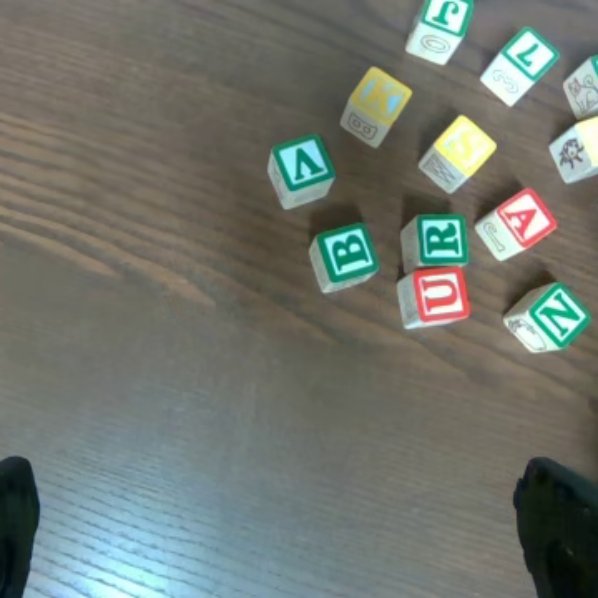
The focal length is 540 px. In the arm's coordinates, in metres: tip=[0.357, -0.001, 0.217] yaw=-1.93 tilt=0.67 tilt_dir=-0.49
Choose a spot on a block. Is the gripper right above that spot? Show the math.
Block: pixel (529, 55)
Where the gripper would land: (231, 435)
Error right in the image: about 0.182 m
Error up in the image: about 0.236 m
Image right, in the arm's axes = (cos(yaw), sin(yaw)) = (cos(-1.93), sin(-1.93)) = (-0.352, -0.936)
Image up, in the arm's axes = (-sin(yaw), cos(yaw)) = (0.936, -0.352)
Move = error right * image right + error up * image up = 0.182 * (-0.352, -0.936) + 0.236 * (0.936, -0.352) = (0.157, -0.253) m
New position = tip + move = (0.357, -0.001) + (0.157, -0.253) = (0.514, -0.254) m
Distance to move = sqrt(0.157^2 + (-0.253)^2) = 0.298 m
Lined up (within 0.02 m)? 0.298 >= 0.02, so no
